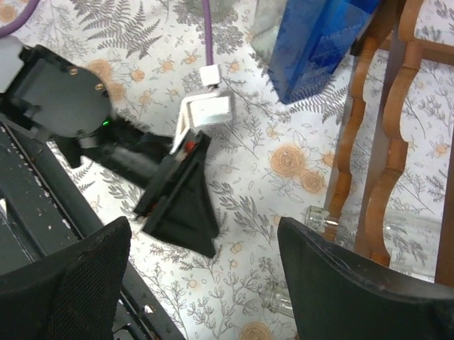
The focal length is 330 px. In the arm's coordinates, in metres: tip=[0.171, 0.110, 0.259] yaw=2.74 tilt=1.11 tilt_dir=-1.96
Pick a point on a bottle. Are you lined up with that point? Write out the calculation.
Bottle: pixel (275, 297)
Spot straight below the gripper: (214, 247)
Error right in the picture ≈ 0.067 m
Error up in the picture ≈ -0.055 m
Picture right, in the arm's axes = (cos(yaw), sin(yaw)) = (cos(2.74), sin(2.74)) = (-0.920, 0.391)
Picture up, in the arm's axes = (-sin(yaw), cos(yaw)) = (-0.391, -0.920)
Move = error right × picture right + error up × picture up = 0.067 × (-0.920, 0.391) + (-0.055) × (-0.391, -0.920) = (-0.040, 0.077) m
New position = tip + move = (0.171, 0.110) + (-0.040, 0.077) = (0.131, 0.187) m
Length of the move = √((-0.040)² + 0.077²) = 0.087 m
Lined up (within 0.02 m)? 0.087 ≥ 0.02, so no
